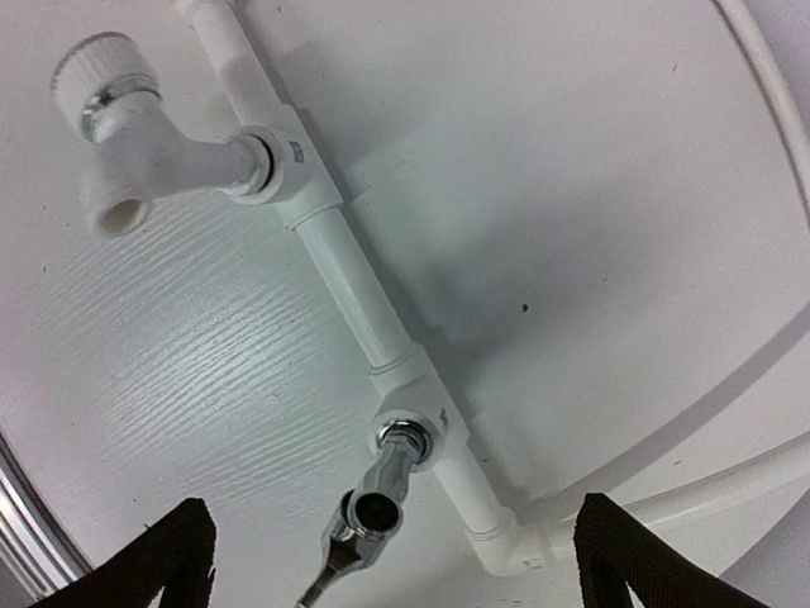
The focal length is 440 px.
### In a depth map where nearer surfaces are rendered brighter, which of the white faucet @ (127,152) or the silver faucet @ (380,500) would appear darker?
the silver faucet

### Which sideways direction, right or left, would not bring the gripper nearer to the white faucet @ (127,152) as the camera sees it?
right

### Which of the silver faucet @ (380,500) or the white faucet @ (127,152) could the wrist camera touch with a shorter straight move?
the white faucet

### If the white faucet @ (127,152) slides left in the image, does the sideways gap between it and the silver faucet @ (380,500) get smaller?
no

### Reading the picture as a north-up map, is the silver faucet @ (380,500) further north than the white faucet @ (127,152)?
no

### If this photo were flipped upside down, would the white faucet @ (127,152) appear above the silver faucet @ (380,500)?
no

